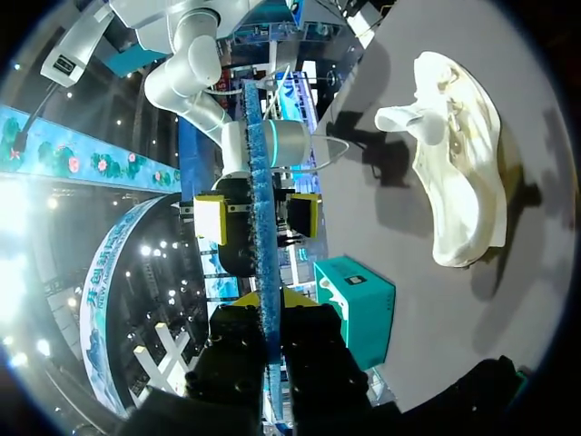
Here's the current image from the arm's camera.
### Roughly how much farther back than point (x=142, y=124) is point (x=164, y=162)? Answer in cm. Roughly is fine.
106 centimeters

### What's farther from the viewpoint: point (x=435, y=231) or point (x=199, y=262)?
point (x=199, y=262)

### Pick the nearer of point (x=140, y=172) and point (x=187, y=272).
point (x=140, y=172)

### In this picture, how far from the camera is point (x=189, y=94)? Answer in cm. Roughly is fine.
34 centimeters

